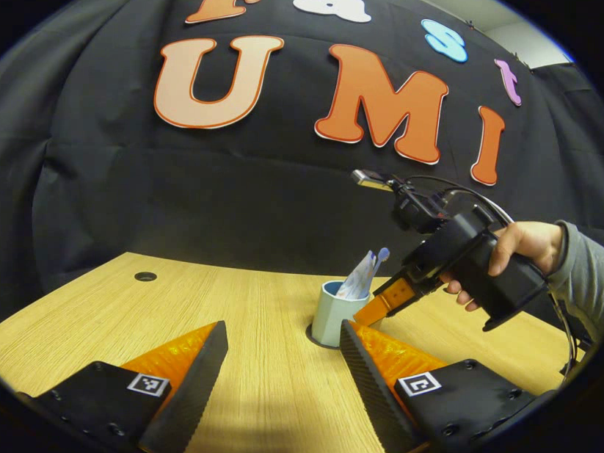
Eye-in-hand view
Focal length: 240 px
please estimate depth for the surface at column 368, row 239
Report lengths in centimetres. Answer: Close to 63.4 cm.
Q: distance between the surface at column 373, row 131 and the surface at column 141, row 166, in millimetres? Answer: About 595 mm, straight-line.
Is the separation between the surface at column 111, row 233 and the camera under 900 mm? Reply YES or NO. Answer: YES
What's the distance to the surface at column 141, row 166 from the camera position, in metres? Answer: Its depth is about 0.477 m.
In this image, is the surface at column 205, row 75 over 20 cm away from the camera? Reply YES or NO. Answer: YES
